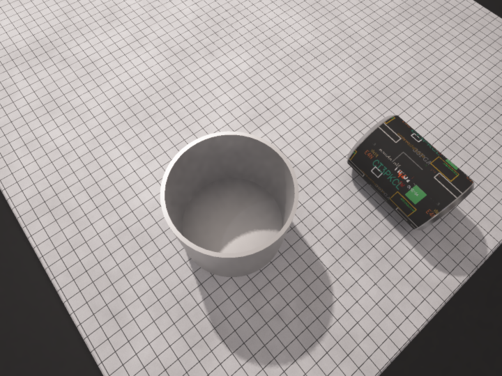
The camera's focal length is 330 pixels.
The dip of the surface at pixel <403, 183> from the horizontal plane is 52°.
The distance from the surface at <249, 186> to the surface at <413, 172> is 17.1 cm.
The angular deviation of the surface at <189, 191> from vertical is 1°.
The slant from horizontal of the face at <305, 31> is 0°.
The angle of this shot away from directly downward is 25°.
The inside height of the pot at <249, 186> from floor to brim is 8.9 cm.
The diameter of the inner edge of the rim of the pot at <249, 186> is 11.1 cm.
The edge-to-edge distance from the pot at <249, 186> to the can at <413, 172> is 8.6 cm.
